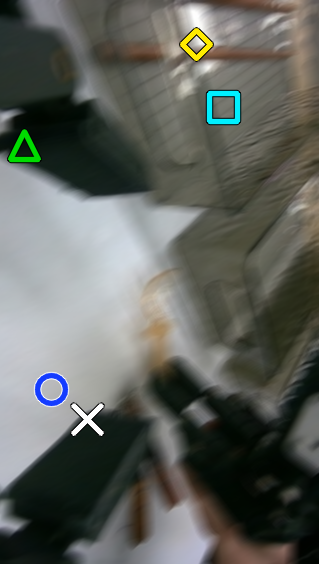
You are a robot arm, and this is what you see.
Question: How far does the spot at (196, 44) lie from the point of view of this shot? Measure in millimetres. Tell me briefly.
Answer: 222 mm or so.

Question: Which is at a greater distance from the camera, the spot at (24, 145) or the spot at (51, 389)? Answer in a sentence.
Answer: The spot at (51, 389) is farther.

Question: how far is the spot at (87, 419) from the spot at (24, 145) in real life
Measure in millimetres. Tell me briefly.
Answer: roughly 82 mm

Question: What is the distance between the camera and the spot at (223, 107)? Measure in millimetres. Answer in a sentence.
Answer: It's about 259 mm away.

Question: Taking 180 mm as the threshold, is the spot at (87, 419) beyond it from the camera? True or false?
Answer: false

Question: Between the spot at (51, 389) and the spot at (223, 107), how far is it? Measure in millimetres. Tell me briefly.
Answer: Roughly 275 mm.

